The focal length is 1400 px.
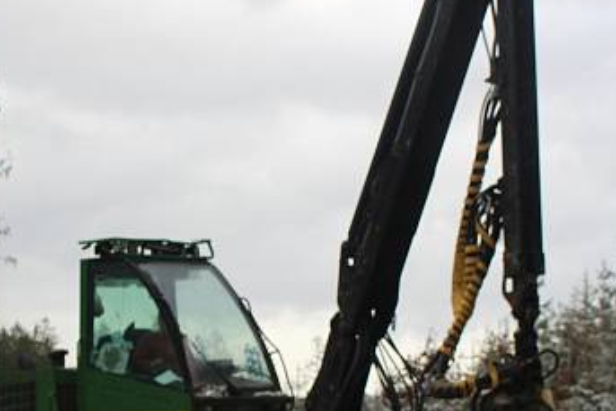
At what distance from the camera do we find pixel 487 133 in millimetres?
9797

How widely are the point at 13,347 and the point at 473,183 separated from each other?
177 feet

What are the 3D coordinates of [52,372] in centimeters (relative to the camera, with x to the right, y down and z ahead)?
(-235, 154, 1275)

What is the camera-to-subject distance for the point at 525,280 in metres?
9.08

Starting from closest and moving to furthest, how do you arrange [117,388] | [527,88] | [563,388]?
[527,88] < [117,388] < [563,388]

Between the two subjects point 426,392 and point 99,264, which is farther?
point 99,264

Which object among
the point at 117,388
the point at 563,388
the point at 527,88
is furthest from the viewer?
the point at 563,388

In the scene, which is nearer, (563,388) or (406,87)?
(406,87)

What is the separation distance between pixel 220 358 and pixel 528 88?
13.5ft

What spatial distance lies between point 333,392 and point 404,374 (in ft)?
1.91

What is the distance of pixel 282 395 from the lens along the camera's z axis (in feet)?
39.8

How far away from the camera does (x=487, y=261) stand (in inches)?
383

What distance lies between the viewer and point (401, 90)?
10.7 metres

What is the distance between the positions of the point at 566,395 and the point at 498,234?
23732mm

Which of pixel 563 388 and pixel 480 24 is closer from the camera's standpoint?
pixel 480 24

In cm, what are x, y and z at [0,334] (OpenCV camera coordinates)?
(-1467, 617, 6590)

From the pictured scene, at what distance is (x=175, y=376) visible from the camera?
11957 millimetres

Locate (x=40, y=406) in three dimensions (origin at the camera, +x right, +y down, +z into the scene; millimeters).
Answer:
(-2502, 1880, 12890)

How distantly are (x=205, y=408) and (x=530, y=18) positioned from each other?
4.41 metres

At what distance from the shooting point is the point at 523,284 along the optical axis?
29.8 ft

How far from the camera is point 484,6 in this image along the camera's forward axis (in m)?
10.2

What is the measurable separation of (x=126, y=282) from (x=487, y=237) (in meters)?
3.96

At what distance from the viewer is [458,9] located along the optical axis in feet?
33.3
